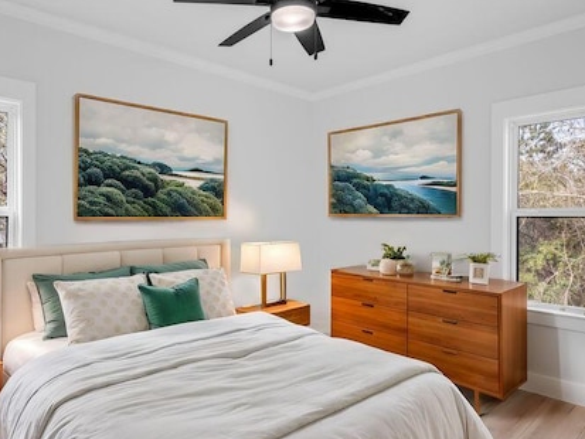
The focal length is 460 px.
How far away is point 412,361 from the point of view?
2325 millimetres

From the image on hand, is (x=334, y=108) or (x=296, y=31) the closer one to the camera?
(x=296, y=31)

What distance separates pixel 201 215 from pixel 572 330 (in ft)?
9.32

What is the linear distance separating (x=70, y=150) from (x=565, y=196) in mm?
3571

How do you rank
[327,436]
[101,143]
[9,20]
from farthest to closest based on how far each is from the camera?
[101,143]
[9,20]
[327,436]

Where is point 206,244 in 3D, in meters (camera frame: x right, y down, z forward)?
(-0.73, 0.21, 3.75)

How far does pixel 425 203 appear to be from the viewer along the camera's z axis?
4.15 meters

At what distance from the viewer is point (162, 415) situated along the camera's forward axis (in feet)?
5.24

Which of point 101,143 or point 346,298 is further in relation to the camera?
point 346,298

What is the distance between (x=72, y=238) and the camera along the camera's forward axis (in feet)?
10.0

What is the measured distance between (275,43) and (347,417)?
2732 mm

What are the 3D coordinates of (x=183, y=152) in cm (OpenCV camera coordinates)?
(-92, -56, 372)

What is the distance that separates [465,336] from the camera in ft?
10.9

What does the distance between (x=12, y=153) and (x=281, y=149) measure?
2535 mm

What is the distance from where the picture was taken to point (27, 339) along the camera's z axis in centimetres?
256

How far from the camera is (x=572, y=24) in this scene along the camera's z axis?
335 centimetres

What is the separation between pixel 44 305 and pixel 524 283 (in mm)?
3301

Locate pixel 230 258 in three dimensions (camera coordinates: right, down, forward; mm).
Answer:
(-558, 342, 3974)

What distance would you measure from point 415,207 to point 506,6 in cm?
170

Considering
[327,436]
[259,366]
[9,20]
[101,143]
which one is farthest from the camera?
[101,143]

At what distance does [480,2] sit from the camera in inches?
118

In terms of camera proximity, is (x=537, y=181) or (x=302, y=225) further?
(x=302, y=225)

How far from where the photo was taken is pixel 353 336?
13.0 feet
